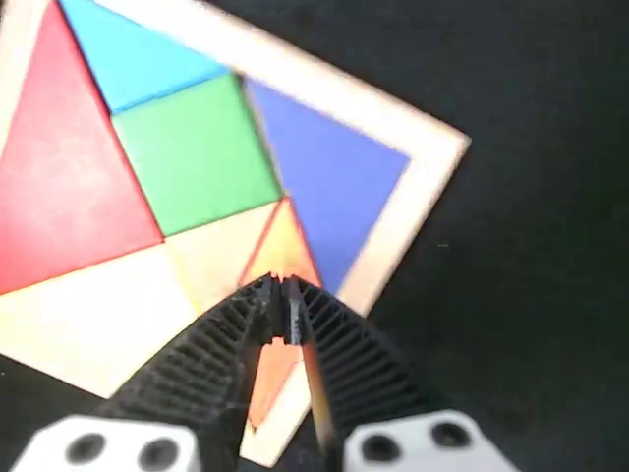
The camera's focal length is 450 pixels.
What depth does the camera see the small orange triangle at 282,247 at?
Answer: 141 millimeters
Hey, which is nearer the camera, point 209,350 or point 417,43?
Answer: point 209,350
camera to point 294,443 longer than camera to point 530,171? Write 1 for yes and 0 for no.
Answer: 1
